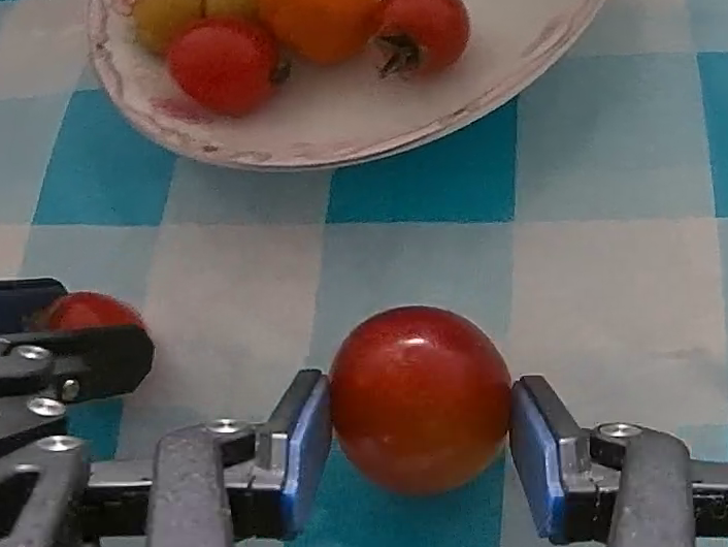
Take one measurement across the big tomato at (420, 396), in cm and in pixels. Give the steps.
True size ≈ 3.7 cm
Opposite edges: (416, 305), (426, 494)
Apparent size = √((426 - 416)² + (494 - 305)²) = 189 px
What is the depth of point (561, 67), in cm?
23.4
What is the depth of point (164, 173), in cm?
24.8
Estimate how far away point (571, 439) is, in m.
0.104
